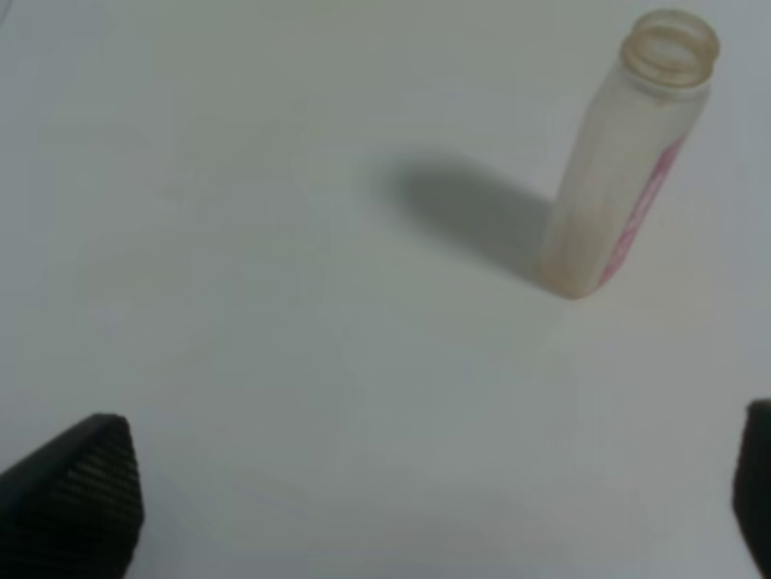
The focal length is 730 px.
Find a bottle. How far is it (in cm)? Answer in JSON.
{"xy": [643, 111], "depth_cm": 30.4}
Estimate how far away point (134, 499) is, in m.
0.126
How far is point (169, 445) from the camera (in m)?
0.343
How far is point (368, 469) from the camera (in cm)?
34.2
